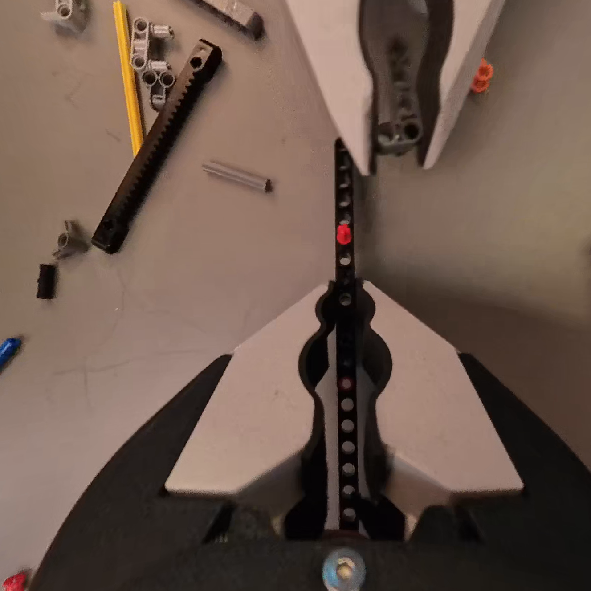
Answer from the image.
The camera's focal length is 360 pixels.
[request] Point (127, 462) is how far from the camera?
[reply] Roughly 7.1 cm.
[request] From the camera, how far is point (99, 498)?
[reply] I'd say 6.5 cm.
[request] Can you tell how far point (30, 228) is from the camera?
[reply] 19.1 cm, roughly.
